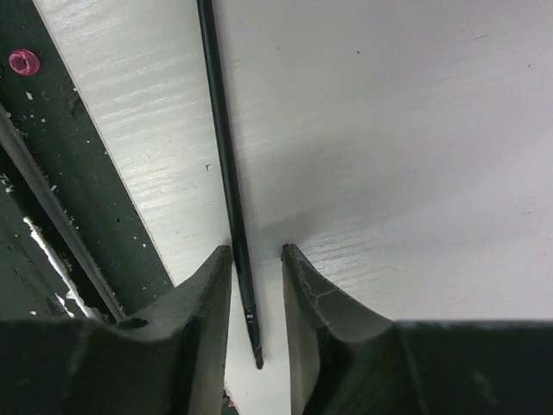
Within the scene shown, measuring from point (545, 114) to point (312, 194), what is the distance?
8.3 centimetres

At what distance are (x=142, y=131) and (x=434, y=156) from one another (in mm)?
103

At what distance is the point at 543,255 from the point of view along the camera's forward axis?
15.4 centimetres

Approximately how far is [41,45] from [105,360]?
0.125m

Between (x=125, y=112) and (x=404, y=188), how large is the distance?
4.06 inches

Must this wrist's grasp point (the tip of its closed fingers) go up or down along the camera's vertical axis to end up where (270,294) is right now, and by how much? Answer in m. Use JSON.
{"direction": "down", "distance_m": 0.020}

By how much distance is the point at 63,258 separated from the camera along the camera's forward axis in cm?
15.0

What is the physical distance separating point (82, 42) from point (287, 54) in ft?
0.213

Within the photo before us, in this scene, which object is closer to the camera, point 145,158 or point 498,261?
point 145,158

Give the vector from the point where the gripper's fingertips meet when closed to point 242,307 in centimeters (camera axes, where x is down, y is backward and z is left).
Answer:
(2.6, -1.4, 0.7)

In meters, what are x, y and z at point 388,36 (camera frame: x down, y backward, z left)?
(-0.053, -0.117, -0.035)

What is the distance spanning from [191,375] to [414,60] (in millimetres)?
112

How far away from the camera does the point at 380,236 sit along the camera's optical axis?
0.149 m

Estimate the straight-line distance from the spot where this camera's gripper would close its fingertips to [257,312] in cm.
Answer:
3.3

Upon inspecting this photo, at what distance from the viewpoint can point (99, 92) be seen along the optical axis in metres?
0.122

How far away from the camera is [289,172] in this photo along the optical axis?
136 mm

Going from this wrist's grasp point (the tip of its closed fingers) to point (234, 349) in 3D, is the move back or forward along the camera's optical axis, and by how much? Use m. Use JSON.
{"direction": "forward", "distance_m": 0.025}

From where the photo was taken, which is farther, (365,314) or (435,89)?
(435,89)

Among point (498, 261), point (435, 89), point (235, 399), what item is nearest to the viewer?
point (435, 89)

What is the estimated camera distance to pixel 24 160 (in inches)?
5.33

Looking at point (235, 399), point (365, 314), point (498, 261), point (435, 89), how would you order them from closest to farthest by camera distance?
point (365, 314) < point (435, 89) < point (498, 261) < point (235, 399)

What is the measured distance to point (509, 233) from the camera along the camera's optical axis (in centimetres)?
14.9

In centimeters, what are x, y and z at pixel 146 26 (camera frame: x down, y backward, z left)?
(-5.6, -11.4, 4.0)

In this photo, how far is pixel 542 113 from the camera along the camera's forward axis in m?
0.129

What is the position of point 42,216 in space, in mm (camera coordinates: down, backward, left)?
(4, -143, 93)

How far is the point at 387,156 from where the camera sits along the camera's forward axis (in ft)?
0.441
